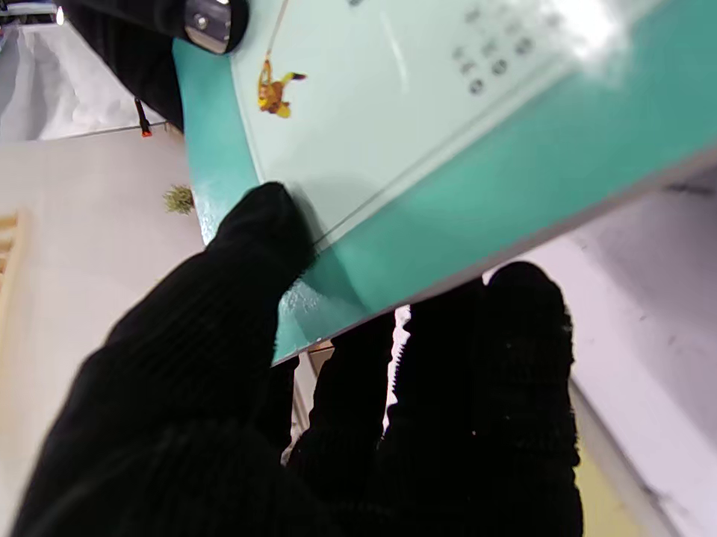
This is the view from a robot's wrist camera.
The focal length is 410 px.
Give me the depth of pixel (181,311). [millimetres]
63 mm, roughly.
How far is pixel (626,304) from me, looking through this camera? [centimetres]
Pixel (626,304) sits about 13.2 cm away.
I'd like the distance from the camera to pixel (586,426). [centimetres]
Roughly 15.5 cm.
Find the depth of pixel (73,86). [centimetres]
Close to 208.7 cm.
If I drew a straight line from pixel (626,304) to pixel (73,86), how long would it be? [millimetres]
Estimated: 2714 mm.
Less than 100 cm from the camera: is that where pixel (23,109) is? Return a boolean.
false
